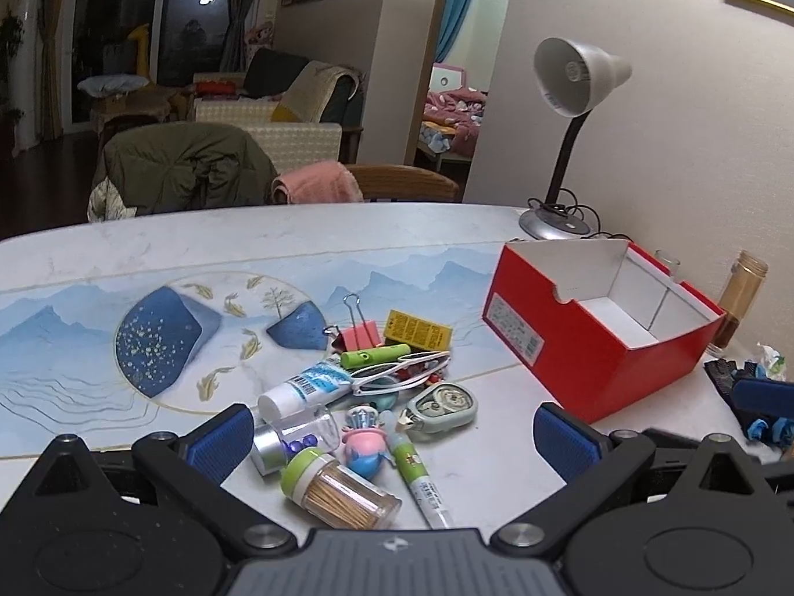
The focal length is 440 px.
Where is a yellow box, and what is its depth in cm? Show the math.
Position in the image: (418, 328)
Opposite edges: (384, 323), (451, 340)
Apparent size = √((451 - 384)² + (340 - 323)²) = 69 px
Actual size ≈ 7.6 cm
Depth = focal length × actual size / apparent size = 440 × 7.6 / 69 = 48.5 cm
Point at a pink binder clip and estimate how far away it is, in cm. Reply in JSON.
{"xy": [357, 331], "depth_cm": 46.7}
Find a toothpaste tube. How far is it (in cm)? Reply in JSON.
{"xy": [307, 386], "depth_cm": 38.3}
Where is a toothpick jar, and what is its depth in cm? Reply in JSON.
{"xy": [340, 489], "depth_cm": 28.7}
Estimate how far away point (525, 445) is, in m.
0.402
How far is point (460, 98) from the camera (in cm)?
436.3
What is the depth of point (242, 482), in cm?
31.7
